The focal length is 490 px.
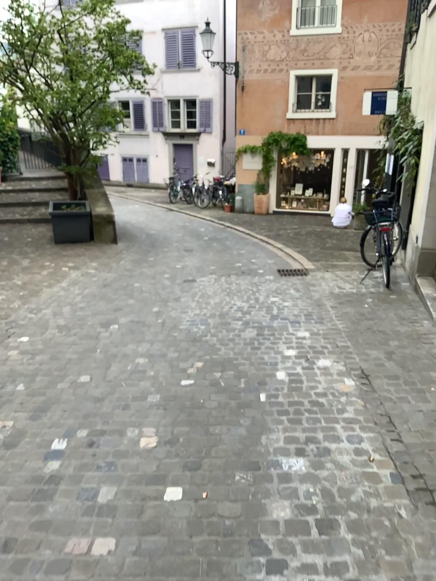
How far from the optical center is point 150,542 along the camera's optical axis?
1.96 metres

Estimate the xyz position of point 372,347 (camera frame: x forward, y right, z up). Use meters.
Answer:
(3.88, 1.24, -0.50)

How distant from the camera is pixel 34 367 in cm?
364

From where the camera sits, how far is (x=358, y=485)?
2.27 meters

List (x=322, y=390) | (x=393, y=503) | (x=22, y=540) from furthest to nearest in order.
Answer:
(x=322, y=390) → (x=393, y=503) → (x=22, y=540)

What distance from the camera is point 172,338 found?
4.17 m

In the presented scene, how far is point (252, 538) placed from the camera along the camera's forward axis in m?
1.97

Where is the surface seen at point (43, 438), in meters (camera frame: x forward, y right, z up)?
(2.72, -0.97, -0.86)

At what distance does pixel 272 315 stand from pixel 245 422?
6.40 feet

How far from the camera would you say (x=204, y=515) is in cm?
210

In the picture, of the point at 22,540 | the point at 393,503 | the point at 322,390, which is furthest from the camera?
the point at 322,390

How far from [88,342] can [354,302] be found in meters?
2.66

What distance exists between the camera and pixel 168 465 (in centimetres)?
245

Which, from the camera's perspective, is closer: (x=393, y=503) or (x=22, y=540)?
(x=22, y=540)

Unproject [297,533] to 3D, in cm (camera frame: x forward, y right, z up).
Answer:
(198, 33, -101)

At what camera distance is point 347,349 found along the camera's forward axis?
12.6 ft

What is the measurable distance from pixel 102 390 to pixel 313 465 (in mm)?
1524

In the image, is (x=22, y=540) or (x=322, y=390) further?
(x=322, y=390)

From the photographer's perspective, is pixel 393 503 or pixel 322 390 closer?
pixel 393 503

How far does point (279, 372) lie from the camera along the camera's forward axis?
3484 mm

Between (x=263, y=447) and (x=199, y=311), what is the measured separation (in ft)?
7.77

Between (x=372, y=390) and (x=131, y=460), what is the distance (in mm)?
1619

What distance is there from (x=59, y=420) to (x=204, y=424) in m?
0.88
